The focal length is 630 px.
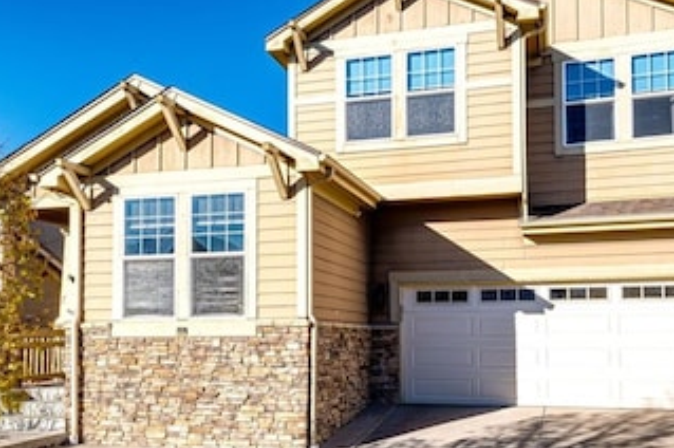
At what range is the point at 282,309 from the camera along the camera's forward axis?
8566mm

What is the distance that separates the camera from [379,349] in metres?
11.4

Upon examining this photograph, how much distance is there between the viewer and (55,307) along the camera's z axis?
17.6 m

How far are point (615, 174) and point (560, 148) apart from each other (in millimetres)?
1085

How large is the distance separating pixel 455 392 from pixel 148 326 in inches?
213

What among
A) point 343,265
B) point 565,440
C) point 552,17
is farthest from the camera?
point 552,17

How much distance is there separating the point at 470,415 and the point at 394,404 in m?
1.57

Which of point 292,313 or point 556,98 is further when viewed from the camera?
point 556,98

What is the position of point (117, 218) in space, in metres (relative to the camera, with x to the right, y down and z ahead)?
(-3.13, -0.03, 9.46)

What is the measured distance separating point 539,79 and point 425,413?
6.49 metres

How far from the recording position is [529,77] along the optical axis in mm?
12065

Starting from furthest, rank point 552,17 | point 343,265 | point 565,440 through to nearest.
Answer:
point 552,17
point 343,265
point 565,440

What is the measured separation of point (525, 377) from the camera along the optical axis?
10790mm

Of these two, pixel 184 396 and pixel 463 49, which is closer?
pixel 184 396

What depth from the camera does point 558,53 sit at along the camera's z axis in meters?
12.0

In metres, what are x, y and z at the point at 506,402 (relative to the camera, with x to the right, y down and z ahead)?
(3.01, 3.17, 10.79)

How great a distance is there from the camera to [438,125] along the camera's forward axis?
11.3m

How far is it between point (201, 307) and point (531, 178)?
6.49 metres

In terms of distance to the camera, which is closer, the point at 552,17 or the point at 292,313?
the point at 292,313

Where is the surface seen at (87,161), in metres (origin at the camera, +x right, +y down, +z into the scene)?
(-3.47, -0.82, 9.40)

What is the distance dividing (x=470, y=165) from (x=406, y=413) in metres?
4.37

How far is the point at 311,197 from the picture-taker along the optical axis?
878 cm

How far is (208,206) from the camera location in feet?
29.7
